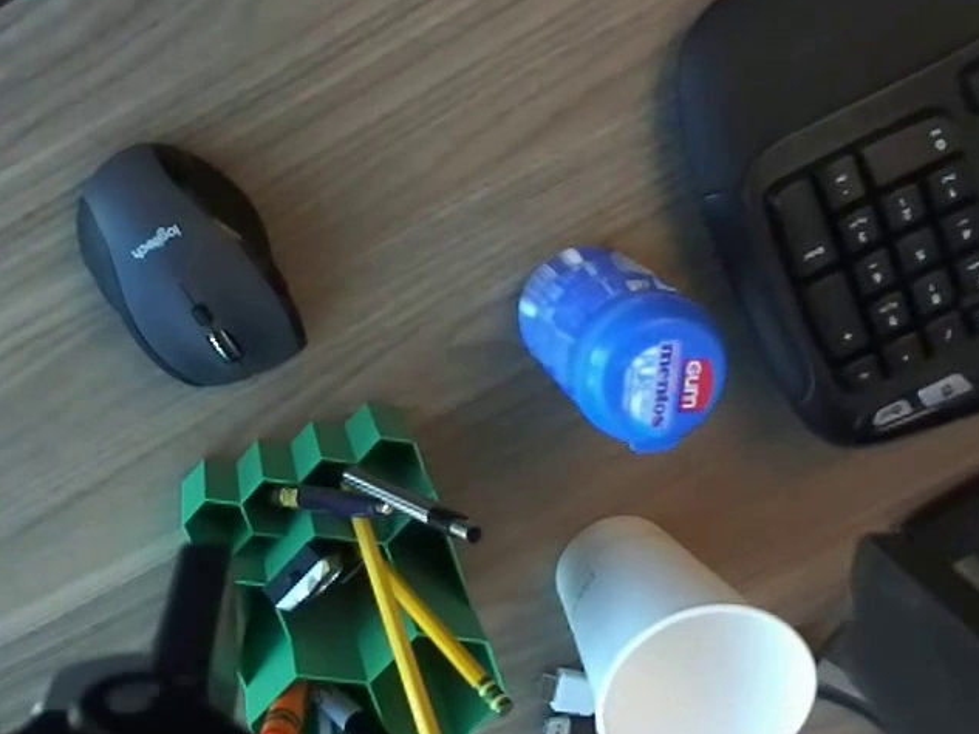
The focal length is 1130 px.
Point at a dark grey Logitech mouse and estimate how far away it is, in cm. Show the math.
Position in the image: (191, 265)
Edges: (122, 151), (248, 378)
Size in pixels = √((248 - 122)² + (378 - 151)²) = 260 px
Real size ≈ 10.1 cm
Distance from the camera = focal length · real size / size in pixels = 1130 · 10.1 / 260 = 43.9 cm
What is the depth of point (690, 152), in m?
0.452
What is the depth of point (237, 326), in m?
0.445
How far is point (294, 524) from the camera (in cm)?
48.1
